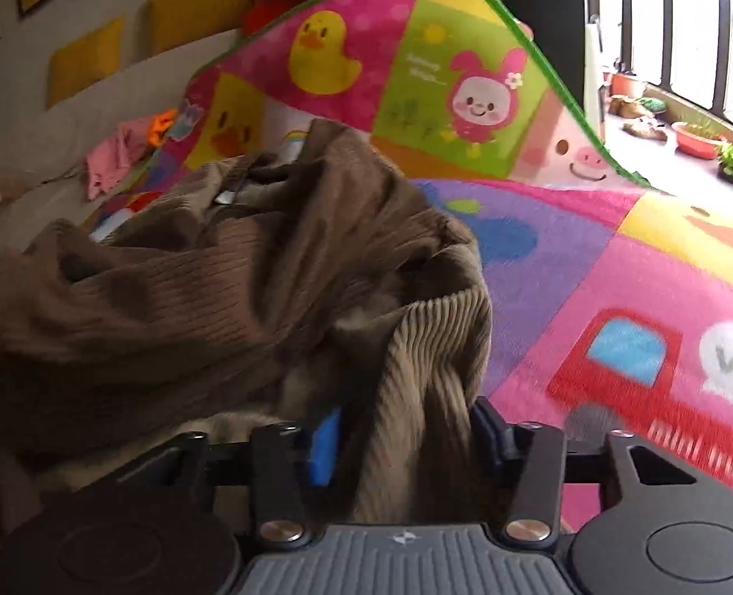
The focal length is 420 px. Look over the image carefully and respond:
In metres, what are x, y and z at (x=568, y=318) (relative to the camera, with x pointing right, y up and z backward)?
(0.101, -0.010, -0.193)

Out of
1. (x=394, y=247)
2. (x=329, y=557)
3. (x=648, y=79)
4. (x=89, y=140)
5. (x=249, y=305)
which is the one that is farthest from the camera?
(x=648, y=79)

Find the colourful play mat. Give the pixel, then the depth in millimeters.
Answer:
[596,266], 217 millimeters

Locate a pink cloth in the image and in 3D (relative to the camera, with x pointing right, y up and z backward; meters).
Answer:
(116, 154), at (-0.627, 0.354, -0.864)

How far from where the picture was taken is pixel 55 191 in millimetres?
956

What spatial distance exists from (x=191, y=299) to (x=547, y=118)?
492 millimetres

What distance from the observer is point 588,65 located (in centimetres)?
94.3

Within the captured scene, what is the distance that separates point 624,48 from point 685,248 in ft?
11.722

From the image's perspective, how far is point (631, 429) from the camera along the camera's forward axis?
140 millimetres

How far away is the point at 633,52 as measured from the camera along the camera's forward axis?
244.8 cm

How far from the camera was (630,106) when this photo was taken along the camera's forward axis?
7.270 ft

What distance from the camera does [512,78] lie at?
17.45 inches

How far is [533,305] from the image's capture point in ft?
0.672

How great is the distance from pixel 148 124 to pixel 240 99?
428mm

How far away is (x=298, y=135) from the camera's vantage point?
21.84 inches

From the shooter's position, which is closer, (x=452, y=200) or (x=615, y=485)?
(x=615, y=485)

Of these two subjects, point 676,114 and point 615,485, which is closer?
point 615,485

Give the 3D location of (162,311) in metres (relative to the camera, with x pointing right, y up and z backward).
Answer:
(-0.067, -0.004, -0.126)

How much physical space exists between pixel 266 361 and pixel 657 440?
0.516 feet
